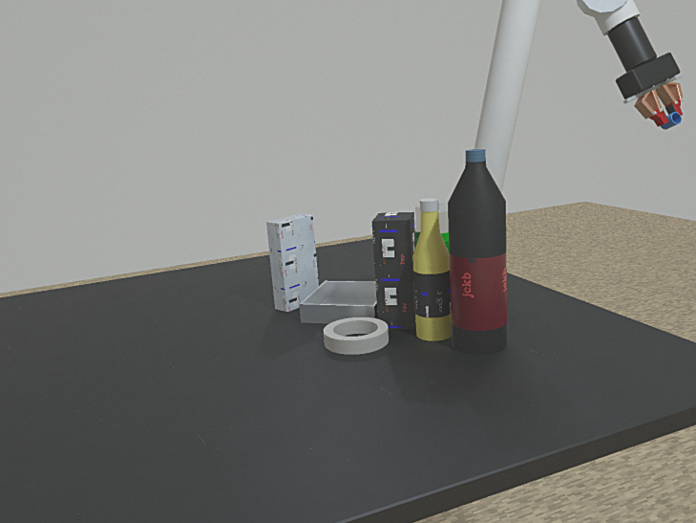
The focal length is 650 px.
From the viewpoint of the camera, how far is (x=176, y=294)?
56.64 inches

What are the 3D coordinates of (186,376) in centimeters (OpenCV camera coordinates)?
(-24.9, 17.7, 100.6)

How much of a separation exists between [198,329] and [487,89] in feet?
2.25

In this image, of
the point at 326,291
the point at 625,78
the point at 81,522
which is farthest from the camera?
the point at 326,291

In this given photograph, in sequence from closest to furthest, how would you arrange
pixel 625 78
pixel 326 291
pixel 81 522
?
pixel 81 522 < pixel 625 78 < pixel 326 291

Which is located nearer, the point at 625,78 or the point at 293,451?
the point at 293,451

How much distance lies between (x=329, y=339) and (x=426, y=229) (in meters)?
0.24

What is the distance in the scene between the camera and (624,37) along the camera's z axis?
1.08m

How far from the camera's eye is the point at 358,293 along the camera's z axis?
131.5 cm

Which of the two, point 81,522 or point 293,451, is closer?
point 81,522

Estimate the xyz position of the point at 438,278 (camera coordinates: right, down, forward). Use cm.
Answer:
(14.7, 2.8, 104.6)

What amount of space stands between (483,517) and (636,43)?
152.2 centimetres

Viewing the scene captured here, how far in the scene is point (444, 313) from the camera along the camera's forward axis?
41.89 inches

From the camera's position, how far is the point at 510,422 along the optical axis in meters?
0.80

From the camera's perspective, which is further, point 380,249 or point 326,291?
point 326,291

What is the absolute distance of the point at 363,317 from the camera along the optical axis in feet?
3.72

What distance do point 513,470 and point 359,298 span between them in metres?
0.64

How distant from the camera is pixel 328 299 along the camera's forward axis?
131.8cm

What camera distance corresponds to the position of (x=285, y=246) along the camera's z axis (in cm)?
124.5

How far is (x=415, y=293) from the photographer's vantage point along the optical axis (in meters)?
1.07

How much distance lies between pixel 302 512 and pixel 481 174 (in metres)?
0.54

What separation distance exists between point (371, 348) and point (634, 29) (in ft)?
2.27

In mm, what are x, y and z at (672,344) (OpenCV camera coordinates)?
(499, 128, 988)
